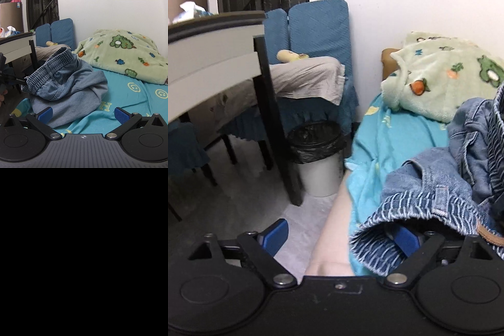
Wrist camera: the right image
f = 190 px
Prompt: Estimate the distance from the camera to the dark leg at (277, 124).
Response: about 59.9 cm

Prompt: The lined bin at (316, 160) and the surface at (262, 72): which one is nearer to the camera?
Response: the surface at (262, 72)

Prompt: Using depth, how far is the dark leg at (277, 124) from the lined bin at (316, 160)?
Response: about 19.7 cm

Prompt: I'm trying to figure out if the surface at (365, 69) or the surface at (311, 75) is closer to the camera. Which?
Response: the surface at (311, 75)

